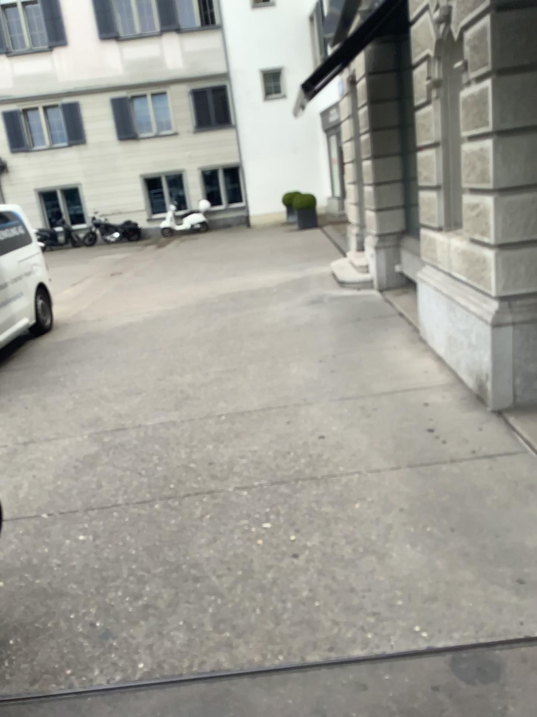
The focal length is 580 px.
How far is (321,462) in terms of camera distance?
352cm

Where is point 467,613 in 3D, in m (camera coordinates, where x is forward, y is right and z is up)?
(2.19, 0.75, -0.98)

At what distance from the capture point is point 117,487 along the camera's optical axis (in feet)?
11.8

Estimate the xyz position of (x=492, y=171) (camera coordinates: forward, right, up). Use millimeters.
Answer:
(3396, 1307, 1043)

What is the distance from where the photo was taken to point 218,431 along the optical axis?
420cm

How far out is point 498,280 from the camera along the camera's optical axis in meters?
3.50

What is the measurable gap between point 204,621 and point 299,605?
1.28ft

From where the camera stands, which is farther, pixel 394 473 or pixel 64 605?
pixel 394 473

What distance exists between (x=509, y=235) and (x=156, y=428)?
9.08 ft

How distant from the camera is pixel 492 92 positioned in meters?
3.31

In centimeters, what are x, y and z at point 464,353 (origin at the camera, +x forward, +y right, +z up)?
(425, 143, -2)

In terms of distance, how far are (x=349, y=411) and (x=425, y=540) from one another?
1.62m

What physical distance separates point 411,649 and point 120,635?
1.14 m

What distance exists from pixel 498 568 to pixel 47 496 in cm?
260

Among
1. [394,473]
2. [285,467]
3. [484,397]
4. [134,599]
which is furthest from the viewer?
[484,397]

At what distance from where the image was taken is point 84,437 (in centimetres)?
447

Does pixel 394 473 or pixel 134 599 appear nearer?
pixel 134 599

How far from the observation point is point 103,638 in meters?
2.36

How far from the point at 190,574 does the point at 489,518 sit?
4.63ft

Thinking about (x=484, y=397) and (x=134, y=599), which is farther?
(x=484, y=397)

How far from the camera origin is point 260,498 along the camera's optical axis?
3213mm

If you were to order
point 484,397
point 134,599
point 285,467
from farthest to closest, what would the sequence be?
point 484,397 > point 285,467 > point 134,599

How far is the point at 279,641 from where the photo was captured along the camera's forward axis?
2.20 metres
